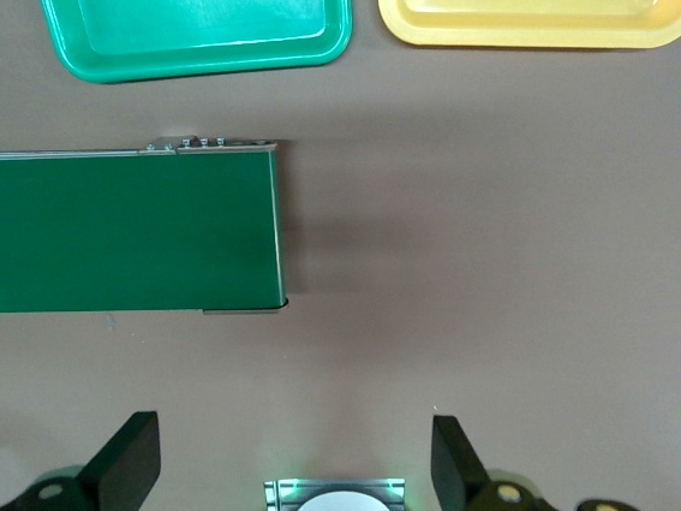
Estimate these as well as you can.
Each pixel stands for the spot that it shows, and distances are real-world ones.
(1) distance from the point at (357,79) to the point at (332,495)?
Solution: 21.1 in.
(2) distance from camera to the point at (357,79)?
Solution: 16.6 in.
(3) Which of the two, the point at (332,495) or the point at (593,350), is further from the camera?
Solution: The point at (332,495).
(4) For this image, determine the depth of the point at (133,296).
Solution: 17.1 in.
